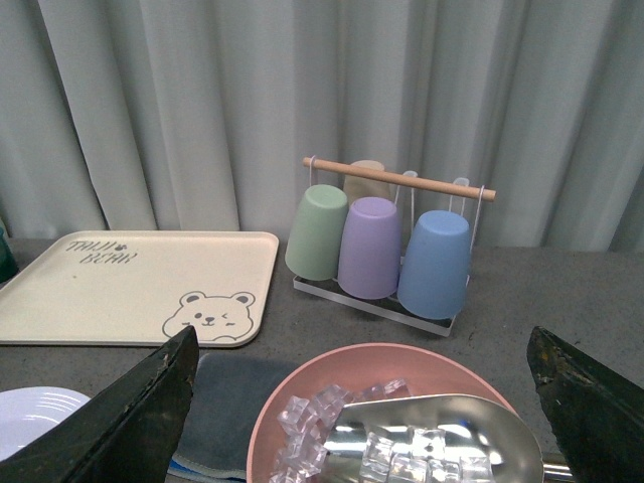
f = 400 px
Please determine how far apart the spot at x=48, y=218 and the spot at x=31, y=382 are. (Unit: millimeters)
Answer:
Roughly 362 millimeters
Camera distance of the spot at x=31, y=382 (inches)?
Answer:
Roughly 17.5 inches
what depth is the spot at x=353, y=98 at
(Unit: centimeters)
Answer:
Roughly 61.1 centimeters
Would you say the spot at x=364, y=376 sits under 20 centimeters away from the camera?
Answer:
No
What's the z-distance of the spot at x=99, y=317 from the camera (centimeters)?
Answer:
Roughly 53.6 centimeters
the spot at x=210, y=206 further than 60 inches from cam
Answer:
No
